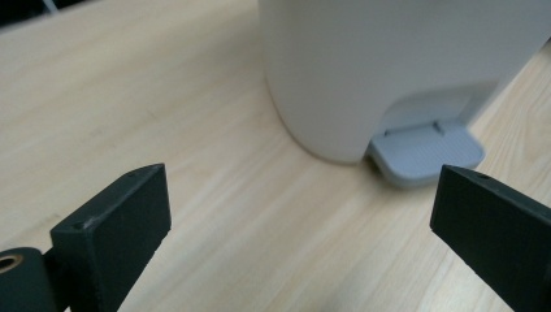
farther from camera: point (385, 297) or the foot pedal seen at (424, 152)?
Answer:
the foot pedal seen at (424, 152)
